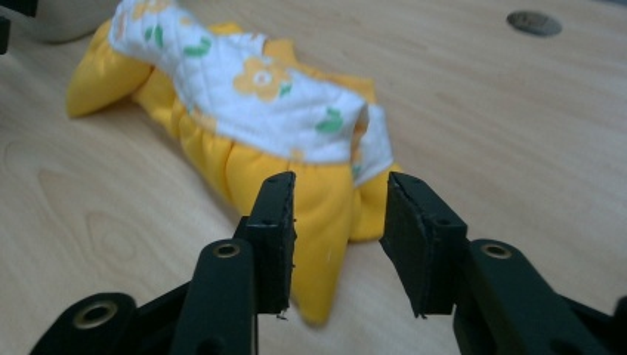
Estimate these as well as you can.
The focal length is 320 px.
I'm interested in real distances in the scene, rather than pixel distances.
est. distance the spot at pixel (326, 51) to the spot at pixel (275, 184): 22.4cm
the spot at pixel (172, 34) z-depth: 17.2cm
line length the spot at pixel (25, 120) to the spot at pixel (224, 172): 19.1cm
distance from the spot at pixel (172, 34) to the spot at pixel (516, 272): 18.6cm
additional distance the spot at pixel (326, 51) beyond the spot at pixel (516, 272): 22.3cm
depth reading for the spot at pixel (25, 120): 23.6cm
